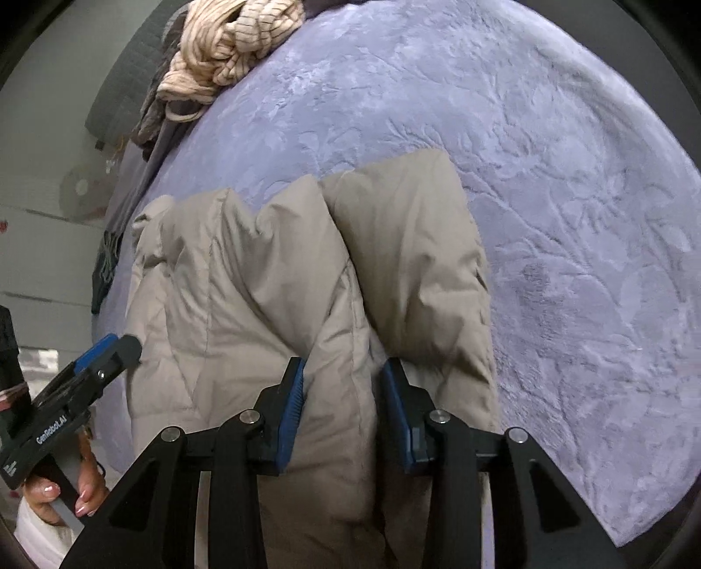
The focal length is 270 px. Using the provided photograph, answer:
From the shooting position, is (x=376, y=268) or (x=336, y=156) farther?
(x=336, y=156)

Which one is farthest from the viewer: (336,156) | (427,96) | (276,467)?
(336,156)

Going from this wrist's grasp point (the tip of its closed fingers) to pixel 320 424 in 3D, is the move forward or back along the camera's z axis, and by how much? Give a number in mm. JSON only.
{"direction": "back", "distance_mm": 27}

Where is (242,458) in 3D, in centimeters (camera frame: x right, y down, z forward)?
(-2.6, 4.0, 5.7)

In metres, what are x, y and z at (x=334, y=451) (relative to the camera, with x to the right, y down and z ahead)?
(-0.004, 0.060, 0.097)

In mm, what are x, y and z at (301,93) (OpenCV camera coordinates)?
(-54, -260, 262)

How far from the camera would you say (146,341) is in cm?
16.2

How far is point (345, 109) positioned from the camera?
0.717ft

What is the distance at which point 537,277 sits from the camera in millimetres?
123

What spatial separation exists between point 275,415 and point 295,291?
6.1cm

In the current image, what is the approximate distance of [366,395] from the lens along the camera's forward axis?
10.7 cm

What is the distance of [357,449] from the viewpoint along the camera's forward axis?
97 mm

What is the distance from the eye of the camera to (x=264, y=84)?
1.051 feet

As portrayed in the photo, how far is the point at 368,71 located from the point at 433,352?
11.16 inches

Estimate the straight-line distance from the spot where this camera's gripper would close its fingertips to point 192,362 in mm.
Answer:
103

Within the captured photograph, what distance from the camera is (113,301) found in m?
0.639

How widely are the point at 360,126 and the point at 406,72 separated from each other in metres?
0.079

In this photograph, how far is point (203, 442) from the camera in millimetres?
66

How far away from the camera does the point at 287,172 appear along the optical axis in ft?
0.826

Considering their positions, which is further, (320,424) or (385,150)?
(385,150)

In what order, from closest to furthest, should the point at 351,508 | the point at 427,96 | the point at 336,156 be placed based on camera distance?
the point at 351,508 < the point at 427,96 < the point at 336,156

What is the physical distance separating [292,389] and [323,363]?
23mm

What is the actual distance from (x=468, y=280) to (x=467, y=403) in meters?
0.048

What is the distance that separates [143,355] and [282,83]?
38.4 cm

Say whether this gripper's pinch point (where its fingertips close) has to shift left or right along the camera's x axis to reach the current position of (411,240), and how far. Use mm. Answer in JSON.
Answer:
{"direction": "right", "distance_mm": 26}

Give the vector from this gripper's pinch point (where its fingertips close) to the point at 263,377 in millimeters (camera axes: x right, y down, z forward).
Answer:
(-44, 4, 7)

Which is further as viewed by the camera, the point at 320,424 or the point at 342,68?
the point at 342,68
